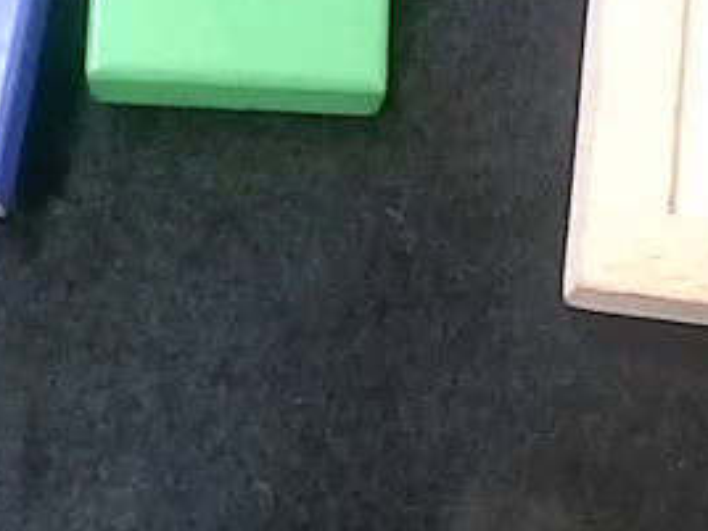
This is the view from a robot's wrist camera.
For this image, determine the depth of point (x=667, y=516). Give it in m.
0.140 m

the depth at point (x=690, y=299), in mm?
142 mm

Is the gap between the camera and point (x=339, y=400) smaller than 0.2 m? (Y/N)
Y

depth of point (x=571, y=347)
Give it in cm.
14.4 cm

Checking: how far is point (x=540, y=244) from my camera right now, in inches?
5.8 in

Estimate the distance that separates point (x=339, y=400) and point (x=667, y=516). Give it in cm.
4.0 cm

